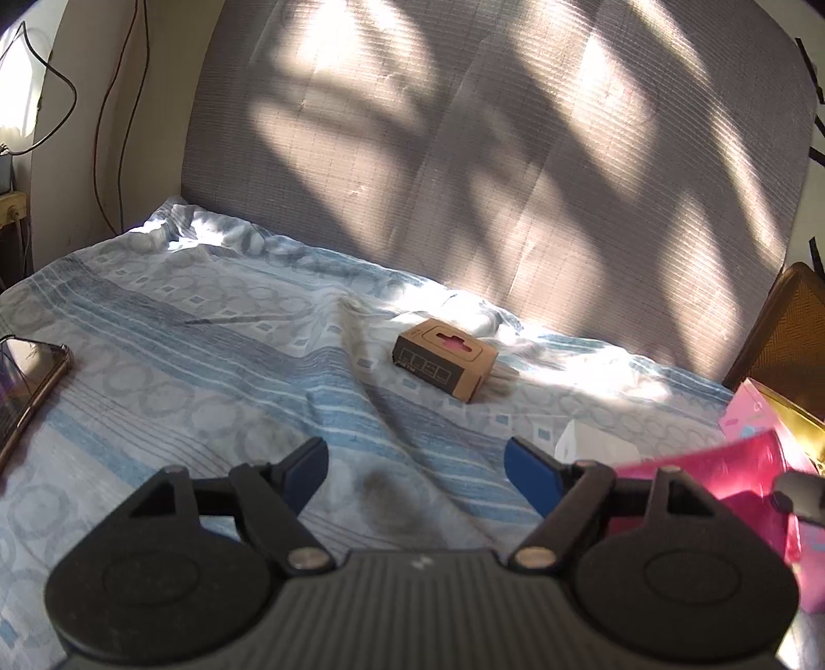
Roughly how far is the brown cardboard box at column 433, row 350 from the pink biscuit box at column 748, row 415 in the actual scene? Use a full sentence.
The brown cardboard box at column 433, row 350 and the pink biscuit box at column 748, row 415 sit about 37.8 centimetres from each other.
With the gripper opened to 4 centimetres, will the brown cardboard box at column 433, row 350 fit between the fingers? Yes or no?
No.
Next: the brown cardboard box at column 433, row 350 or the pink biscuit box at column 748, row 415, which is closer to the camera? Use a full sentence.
Comparing the brown cardboard box at column 433, row 350 and the pink biscuit box at column 748, row 415, the smaller distance from the camera belongs to the brown cardboard box.
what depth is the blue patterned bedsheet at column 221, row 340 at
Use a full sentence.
The distance from the camera to the blue patterned bedsheet at column 221, row 340 comes out to 23.8 centimetres.
